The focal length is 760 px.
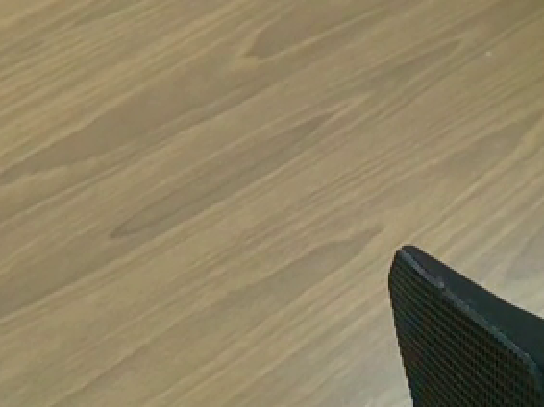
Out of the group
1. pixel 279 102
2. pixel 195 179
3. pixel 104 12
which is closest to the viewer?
pixel 195 179

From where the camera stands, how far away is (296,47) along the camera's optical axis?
1.652ft

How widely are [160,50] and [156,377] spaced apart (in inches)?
8.87

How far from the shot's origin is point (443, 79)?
19.22 inches

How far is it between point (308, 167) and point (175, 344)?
0.133 m

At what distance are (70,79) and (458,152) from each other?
0.252 m

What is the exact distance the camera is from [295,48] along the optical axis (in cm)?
50.2

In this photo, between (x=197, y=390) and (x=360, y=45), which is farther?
(x=360, y=45)

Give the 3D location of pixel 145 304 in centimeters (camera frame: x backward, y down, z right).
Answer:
(-40.6, 5.4, -6.9)

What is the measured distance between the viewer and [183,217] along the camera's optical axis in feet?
1.422

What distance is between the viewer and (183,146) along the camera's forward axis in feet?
1.509

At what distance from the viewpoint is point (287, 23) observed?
0.514 m

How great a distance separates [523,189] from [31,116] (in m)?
0.304

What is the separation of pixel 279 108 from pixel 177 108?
65mm

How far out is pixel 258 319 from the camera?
0.402m

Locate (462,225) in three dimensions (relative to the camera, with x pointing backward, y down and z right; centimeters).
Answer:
(-43.3, 1.2, 10.6)

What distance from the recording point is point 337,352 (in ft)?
1.290

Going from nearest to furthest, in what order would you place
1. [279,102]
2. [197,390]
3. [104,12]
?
1. [197,390]
2. [279,102]
3. [104,12]

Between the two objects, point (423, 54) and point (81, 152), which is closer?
point (81, 152)

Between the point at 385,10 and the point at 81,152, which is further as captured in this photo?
the point at 385,10

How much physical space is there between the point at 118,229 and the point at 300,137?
12.4 centimetres

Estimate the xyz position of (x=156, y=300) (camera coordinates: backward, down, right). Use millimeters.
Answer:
(-406, 52, -63)

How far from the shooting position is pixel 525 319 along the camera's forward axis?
0.106 metres
